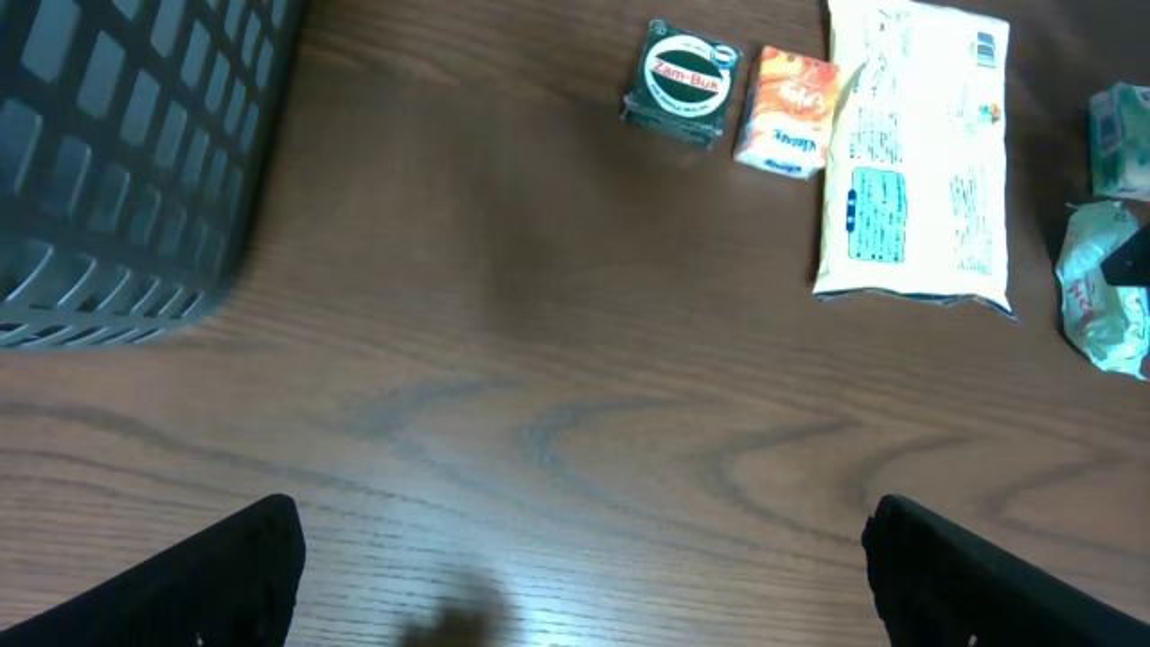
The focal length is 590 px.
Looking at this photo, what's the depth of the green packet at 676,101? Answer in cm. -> Relative to the camera, the green packet at 676,101 sits at a depth of 36.0 cm.
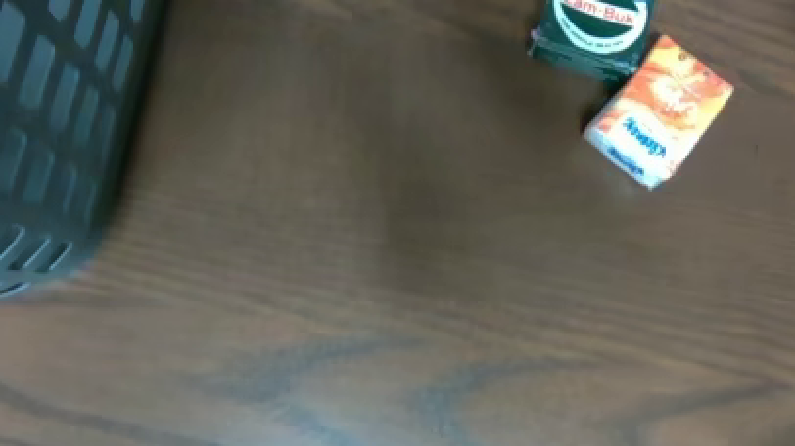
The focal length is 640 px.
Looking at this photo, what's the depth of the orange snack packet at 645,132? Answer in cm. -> Relative to the camera, the orange snack packet at 645,132 sits at a depth of 35.4 cm.
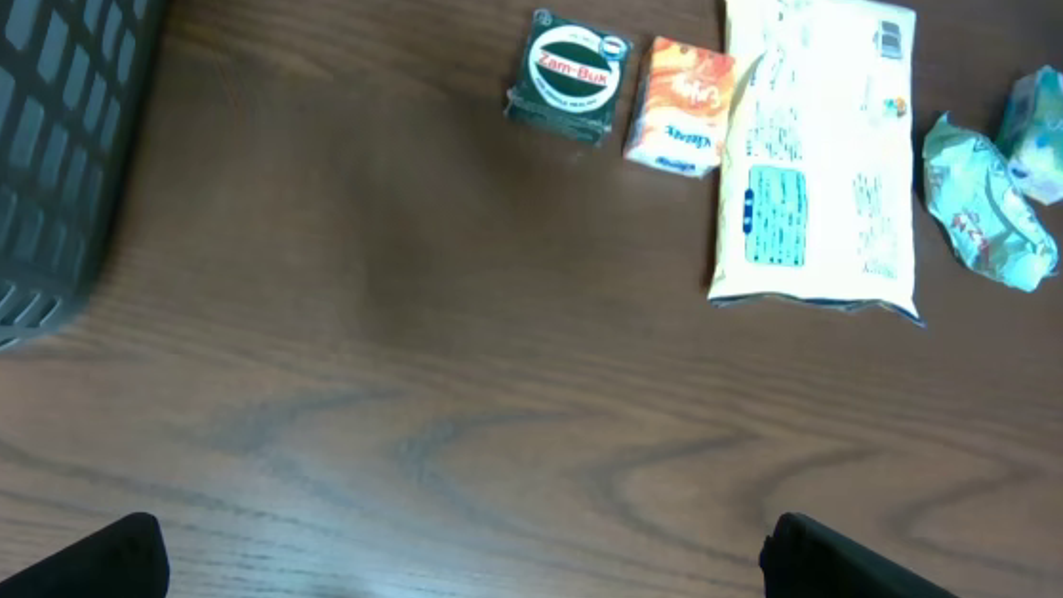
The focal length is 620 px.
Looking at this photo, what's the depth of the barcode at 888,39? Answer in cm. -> Relative to the camera, the barcode at 888,39 sits at a depth of 37.6 cm.
